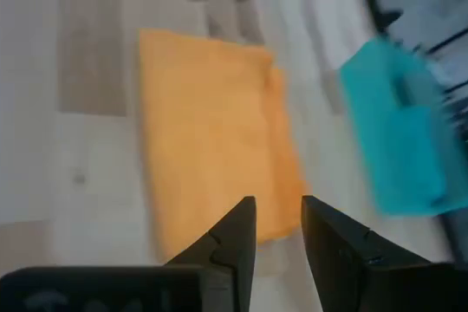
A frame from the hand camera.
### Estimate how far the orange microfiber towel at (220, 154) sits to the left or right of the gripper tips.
Estimate: 3.9 cm to the left.

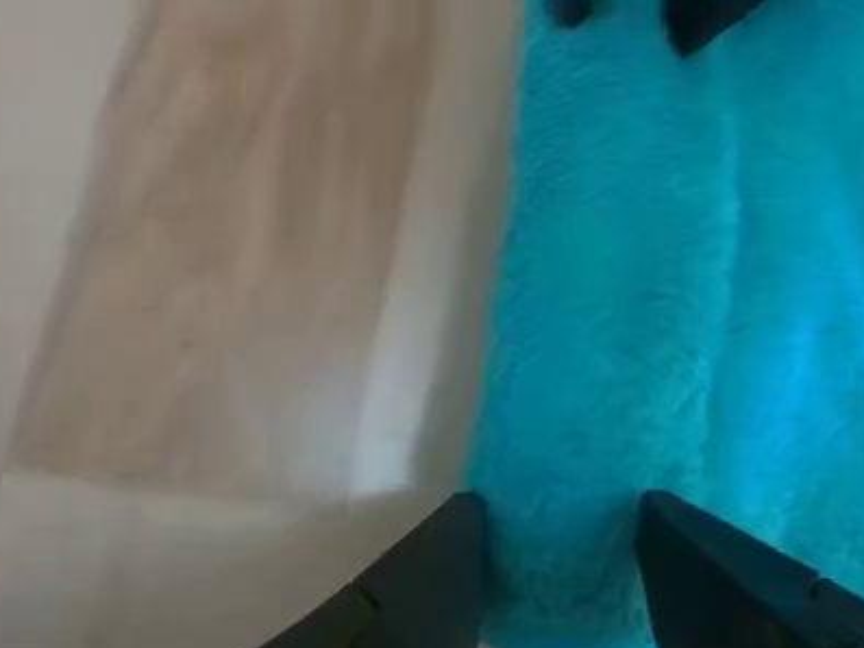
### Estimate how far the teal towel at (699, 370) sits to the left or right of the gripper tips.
Estimate: 3.0 cm to the right.

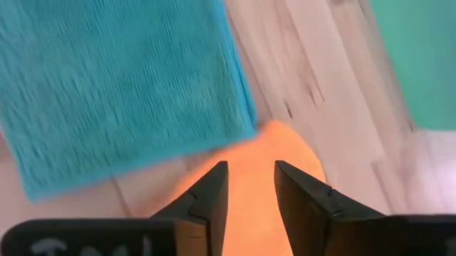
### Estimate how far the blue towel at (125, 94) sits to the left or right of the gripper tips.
Estimate: 7.7 cm to the left.

